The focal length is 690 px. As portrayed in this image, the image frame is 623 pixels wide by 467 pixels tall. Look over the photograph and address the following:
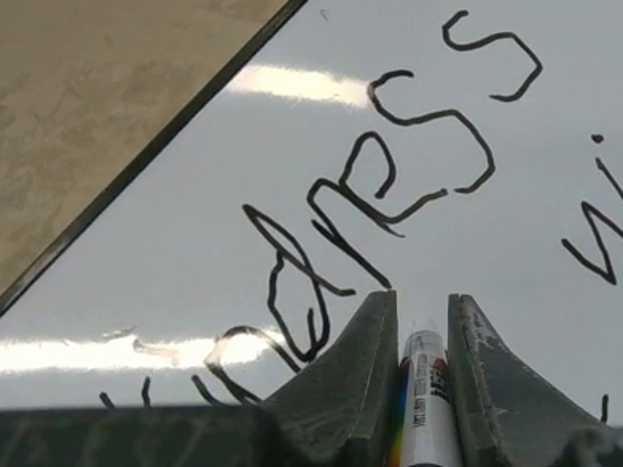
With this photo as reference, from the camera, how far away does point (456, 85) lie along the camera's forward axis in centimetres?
28.3

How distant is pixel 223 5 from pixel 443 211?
38.2cm

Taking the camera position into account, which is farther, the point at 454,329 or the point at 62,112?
the point at 62,112

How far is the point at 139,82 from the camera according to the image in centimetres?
59.7

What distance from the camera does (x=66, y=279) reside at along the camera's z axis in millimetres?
291

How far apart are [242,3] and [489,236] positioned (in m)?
0.382

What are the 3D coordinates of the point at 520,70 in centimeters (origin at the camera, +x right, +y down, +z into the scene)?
(8.8, -6.9, 28.1)

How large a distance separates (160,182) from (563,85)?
172mm

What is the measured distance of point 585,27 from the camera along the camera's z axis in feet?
0.920

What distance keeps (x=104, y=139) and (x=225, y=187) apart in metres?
0.331

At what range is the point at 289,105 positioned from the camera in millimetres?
287

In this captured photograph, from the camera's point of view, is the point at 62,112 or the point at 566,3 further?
the point at 62,112

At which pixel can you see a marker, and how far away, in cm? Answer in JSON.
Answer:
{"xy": [423, 415], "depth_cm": 10.6}

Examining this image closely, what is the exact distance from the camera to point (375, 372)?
0.098 metres

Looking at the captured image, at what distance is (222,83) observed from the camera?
29.1 cm

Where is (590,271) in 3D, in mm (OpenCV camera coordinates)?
(117, 17, 278)

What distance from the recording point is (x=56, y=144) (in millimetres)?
610

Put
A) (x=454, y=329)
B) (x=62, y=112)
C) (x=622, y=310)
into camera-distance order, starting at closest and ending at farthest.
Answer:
(x=454, y=329) < (x=622, y=310) < (x=62, y=112)
